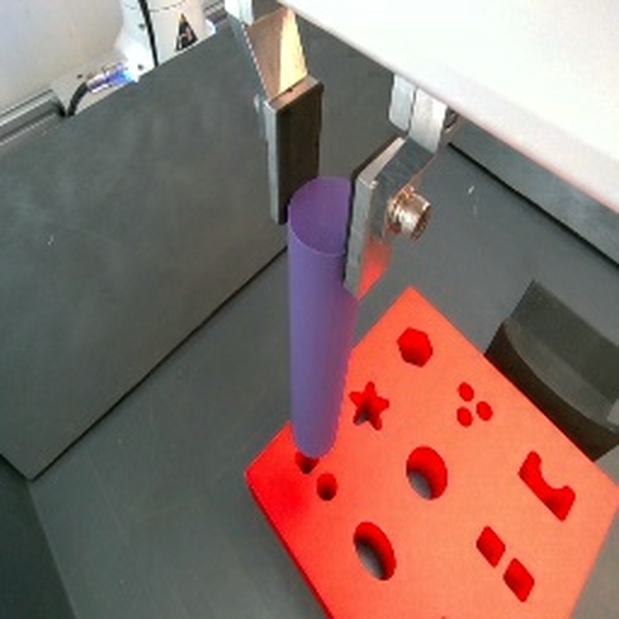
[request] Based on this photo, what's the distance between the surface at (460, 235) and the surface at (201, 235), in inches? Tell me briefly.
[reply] The surface at (460, 235) and the surface at (201, 235) are 13.1in apart.
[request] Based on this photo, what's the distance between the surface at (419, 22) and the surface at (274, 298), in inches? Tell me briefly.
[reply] The surface at (419, 22) and the surface at (274, 298) are 15.7in apart.
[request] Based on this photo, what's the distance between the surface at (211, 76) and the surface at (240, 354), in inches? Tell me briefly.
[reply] The surface at (211, 76) and the surface at (240, 354) are 9.4in apart.
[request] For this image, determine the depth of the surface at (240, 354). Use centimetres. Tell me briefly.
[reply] The z-distance from the camera to the surface at (240, 354) is 43.0cm.
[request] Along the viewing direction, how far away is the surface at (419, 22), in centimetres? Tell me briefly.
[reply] The distance between the lens and the surface at (419, 22) is 6.9cm.
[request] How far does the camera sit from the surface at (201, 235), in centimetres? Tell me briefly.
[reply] The surface at (201, 235) is at a depth of 43.3cm.
